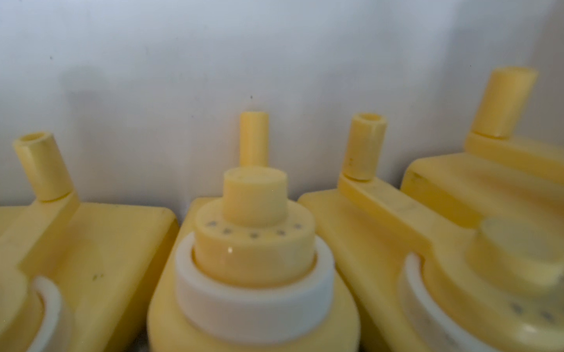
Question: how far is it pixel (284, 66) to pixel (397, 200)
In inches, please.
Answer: about 2 inches

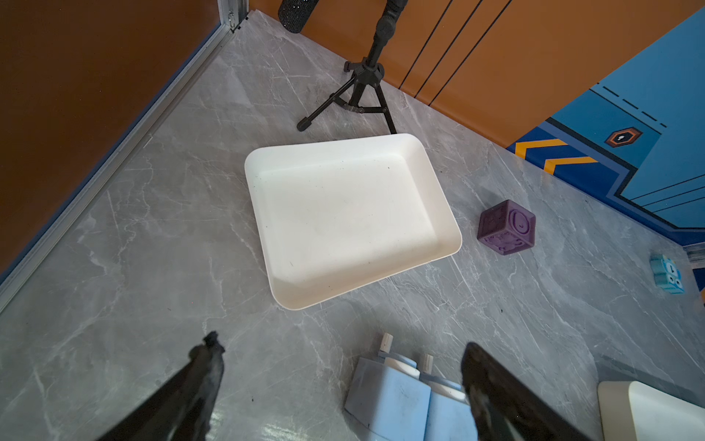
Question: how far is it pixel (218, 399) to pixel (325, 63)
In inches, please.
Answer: about 19 inches

